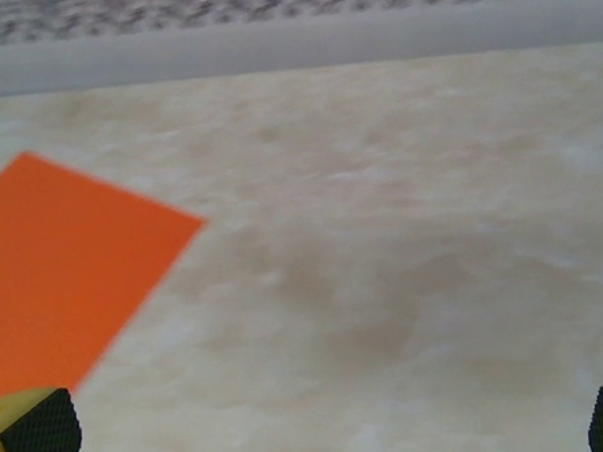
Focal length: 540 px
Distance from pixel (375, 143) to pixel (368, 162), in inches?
0.8
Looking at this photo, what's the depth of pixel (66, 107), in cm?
48.8
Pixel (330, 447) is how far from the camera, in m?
0.276
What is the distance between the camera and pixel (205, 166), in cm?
41.4
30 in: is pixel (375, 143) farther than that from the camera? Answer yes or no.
no
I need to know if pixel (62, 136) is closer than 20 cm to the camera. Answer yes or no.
no
